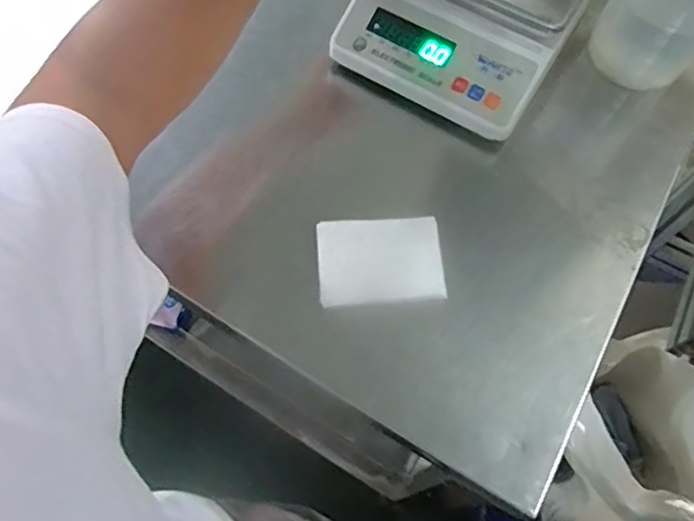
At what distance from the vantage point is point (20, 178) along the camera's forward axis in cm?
27.9

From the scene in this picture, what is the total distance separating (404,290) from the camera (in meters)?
0.485

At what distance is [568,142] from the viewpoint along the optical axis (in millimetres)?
663

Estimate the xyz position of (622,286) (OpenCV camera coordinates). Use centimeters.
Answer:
(22.7, 2.0, 49.4)

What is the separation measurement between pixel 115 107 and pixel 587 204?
0.389m

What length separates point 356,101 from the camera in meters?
0.596

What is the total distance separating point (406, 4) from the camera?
0.538 metres

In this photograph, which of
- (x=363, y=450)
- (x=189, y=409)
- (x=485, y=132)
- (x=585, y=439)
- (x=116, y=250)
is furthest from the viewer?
(x=189, y=409)

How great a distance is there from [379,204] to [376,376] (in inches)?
8.32

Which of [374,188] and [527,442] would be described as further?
[374,188]

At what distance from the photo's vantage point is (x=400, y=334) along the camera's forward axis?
0.494m

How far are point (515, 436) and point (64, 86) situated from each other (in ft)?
1.274

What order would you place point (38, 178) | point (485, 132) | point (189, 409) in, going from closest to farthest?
point (38, 178) → point (485, 132) → point (189, 409)

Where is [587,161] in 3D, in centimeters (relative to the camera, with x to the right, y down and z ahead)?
(28.5, -11.8, 69.8)

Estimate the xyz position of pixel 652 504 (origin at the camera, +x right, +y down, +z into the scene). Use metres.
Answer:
(0.319, 0.254, 0.645)

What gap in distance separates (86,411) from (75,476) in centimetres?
3.2

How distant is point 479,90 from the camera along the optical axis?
52.2 cm

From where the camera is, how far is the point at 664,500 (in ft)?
2.145

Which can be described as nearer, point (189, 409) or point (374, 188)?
point (374, 188)

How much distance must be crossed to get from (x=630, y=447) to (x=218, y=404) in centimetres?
76.8

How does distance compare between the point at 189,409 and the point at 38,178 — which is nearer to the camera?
the point at 38,178

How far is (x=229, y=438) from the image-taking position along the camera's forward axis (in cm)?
124.9

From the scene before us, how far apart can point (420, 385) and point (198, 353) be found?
2.084 feet
